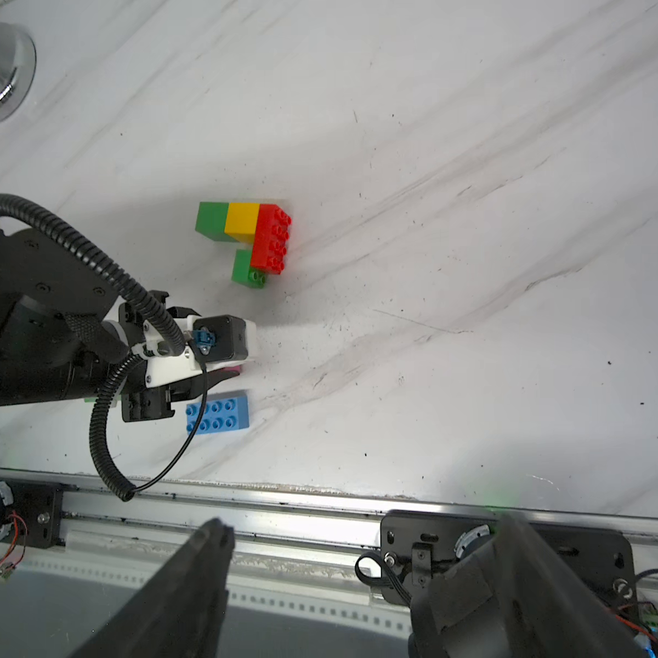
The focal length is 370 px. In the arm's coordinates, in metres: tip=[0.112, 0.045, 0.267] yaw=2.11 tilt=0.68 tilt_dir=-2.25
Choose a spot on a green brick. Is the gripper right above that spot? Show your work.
Green brick: pixel (212, 211)
Spot straight below the gripper: (441, 438)
Gap right in the picture ≈ -0.237 m
Gap up in the picture ≈ 0.220 m
Picture right, in the arm's axes = (cos(yaw), sin(yaw)) = (cos(2.11), sin(2.11)) = (-0.513, 0.858)
Picture up, in the arm's axes = (-sin(yaw), cos(yaw)) = (-0.858, -0.513)
Move = gap right × picture right + gap up × picture up = -0.237 × (-0.513, 0.858) + 0.220 × (-0.858, -0.513) = (-0.067, -0.316) m
Goal = tip + move = (0.112, 0.045) + (-0.067, -0.316) = (0.045, -0.271) m
Length of the move = √((-0.067)² + (-0.316)²) = 0.323 m
Lined up (within 0.02 m)? 0.323 ≥ 0.02, so no
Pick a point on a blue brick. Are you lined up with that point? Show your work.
Blue brick: pixel (227, 407)
Spot straight below the gripper: (441, 438)
Gap right in the picture ≈ -0.214 m
Gap up in the picture ≈ 0.023 m
Picture right, in the arm's axes = (cos(yaw), sin(yaw)) = (cos(2.11), sin(2.11)) = (-0.513, 0.858)
Picture up, in the arm's axes = (-sin(yaw), cos(yaw)) = (-0.858, -0.513)
Move = gap right × picture right + gap up × picture up = -0.214 × (-0.513, 0.858) + 0.023 × (-0.858, -0.513) = (0.090, -0.195) m
Goal = tip + move = (0.112, 0.045) + (0.090, -0.195) = (0.202, -0.150) m
Length of the move = √(0.090² + (-0.195)²) = 0.215 m
Lined up (within 0.02 m)? 0.215 ≥ 0.02, so no
